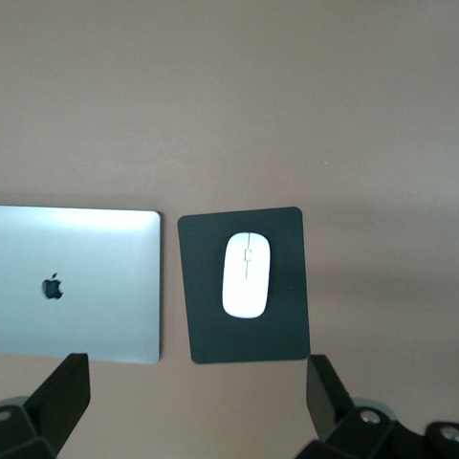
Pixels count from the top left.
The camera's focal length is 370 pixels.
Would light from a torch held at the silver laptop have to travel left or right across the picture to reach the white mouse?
right
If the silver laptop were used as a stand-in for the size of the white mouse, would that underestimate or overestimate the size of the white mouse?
overestimate
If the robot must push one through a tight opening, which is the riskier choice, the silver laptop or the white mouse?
the silver laptop
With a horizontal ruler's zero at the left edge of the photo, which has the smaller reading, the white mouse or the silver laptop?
the silver laptop
